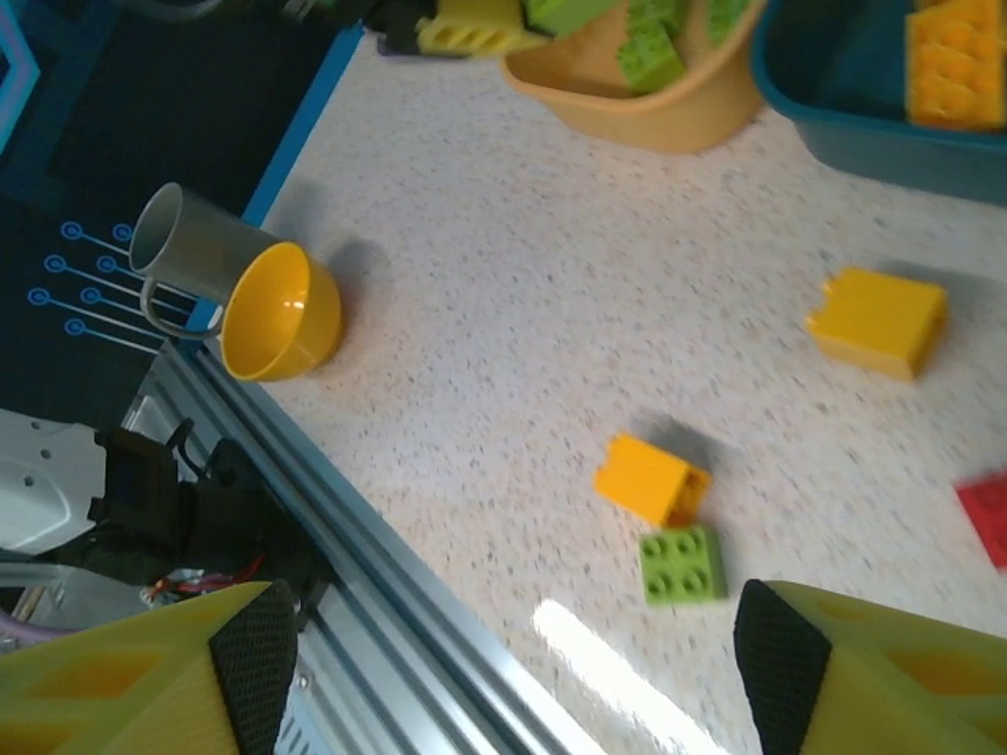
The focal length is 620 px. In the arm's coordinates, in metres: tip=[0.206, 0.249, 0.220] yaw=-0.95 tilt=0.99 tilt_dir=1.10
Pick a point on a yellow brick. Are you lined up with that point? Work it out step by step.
Yellow brick: at (641, 478)
Where the gripper would land if lowered vertically: (805, 618)
Offset right in the image ≈ -0.054 m
Offset up in the image ≈ 0.061 m
Image right, in the arm's axes = (cos(yaw), sin(yaw)) = (cos(-0.95), sin(-0.95)) = (0.582, -0.813)
Image up, in the arm's axes = (-sin(yaw), cos(yaw)) = (0.813, 0.582)
Move = offset right · image right + offset up · image up = -0.054 · (0.582, -0.813) + 0.061 · (0.813, 0.582) = (0.018, 0.079) m
Goal = tip + move = (0.206, 0.249) + (0.018, 0.079) = (0.224, 0.328) m
Length of the move = √(0.018² + 0.079²) = 0.081 m
Lined up (within 0.02 m)? 0.081 ≥ 0.02, so no
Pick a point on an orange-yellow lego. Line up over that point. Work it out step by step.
Orange-yellow lego: at (952, 38)
Where the gripper would land if lowered vertically: (805, 618)
Offset right in the image ≈ 0.103 m
Offset up in the image ≈ 0.228 m
Image right, in the arm's axes = (cos(yaw), sin(yaw)) = (cos(-0.95), sin(-0.95)) = (0.582, -0.813)
Image up, in the arm's axes = (-sin(yaw), cos(yaw)) = (0.813, 0.582)
Move = offset right · image right + offset up · image up = 0.103 · (0.582, -0.813) + 0.228 · (0.813, 0.582) = (0.245, 0.049) m
Goal = tip + move = (0.206, 0.249) + (0.245, 0.049) = (0.451, 0.298) m
Length of the move = √(0.245² + 0.049²) = 0.250 m
Already lined up (within 0.02 m)? 0.250 ≥ 0.02, so no
